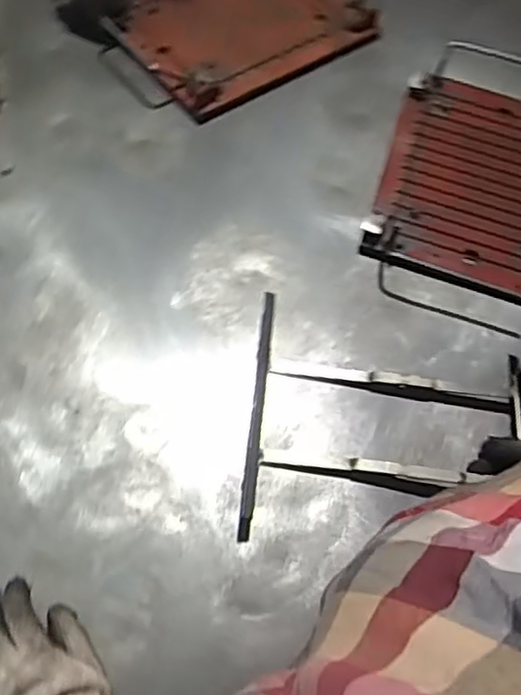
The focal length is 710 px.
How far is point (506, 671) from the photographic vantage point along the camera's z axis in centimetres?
19.4

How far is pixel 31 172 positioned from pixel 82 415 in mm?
311

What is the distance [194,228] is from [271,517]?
0.342m

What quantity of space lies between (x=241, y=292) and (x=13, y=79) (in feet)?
1.319

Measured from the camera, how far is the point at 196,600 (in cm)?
60.0

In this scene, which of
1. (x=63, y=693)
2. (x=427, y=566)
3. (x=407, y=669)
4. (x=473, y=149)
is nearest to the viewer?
(x=407, y=669)

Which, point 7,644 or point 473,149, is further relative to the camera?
point 473,149

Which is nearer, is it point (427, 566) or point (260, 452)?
point (427, 566)

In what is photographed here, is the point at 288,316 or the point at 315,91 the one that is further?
the point at 315,91

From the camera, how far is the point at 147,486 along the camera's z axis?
2.112 feet

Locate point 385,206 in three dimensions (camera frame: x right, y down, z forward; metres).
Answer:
(0.142, -0.160, 0.830)

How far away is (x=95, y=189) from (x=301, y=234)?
0.789 ft

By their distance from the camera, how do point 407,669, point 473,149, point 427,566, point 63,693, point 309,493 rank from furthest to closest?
point 473,149, point 309,493, point 63,693, point 427,566, point 407,669

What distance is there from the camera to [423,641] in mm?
224

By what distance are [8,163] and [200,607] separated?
0.542 meters

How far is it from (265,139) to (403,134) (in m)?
0.171

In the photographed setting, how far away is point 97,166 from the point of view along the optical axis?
0.832 meters

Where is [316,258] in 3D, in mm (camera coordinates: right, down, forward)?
(62, -98, 800)

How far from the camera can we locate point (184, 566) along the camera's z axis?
24.14 inches

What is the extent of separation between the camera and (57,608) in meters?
0.576

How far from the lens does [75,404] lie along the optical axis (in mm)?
680

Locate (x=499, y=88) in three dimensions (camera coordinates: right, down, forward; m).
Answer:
(0.306, -0.332, 0.946)

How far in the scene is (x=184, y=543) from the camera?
2.047ft
